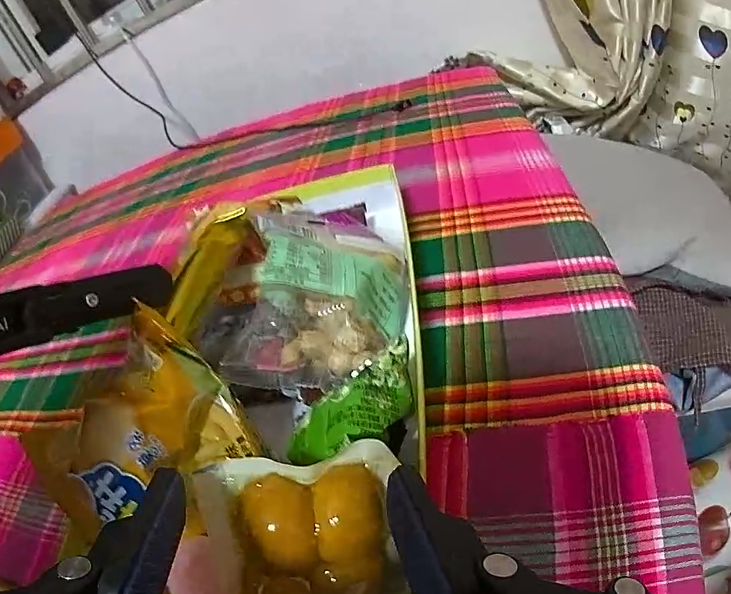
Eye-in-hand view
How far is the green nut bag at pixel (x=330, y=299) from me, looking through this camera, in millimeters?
185
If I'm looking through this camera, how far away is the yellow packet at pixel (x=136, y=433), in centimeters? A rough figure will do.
14
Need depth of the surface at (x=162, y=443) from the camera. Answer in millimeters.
143
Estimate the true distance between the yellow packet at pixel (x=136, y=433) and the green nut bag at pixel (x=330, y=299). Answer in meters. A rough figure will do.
0.09
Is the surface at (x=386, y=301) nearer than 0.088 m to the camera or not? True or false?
false
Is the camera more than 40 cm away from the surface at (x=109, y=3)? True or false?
true
